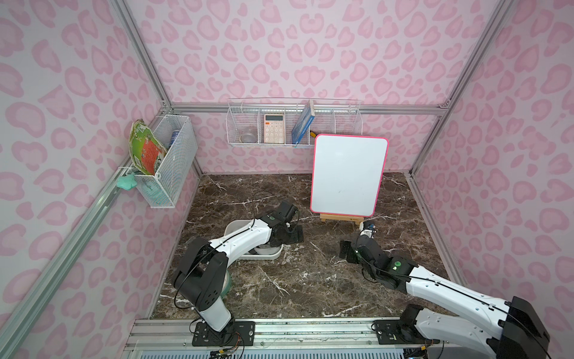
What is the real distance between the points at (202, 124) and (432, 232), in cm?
117.2
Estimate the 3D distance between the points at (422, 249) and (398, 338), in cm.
37.1
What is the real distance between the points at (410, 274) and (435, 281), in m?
0.054
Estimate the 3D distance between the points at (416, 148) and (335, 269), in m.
0.756
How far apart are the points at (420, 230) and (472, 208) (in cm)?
21.2
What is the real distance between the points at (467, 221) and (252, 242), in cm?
87.2
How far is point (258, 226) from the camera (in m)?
0.610
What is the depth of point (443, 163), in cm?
104.0
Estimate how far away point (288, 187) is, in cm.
117.0
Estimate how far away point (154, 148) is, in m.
0.801
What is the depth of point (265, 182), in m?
1.193
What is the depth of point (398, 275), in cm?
56.0
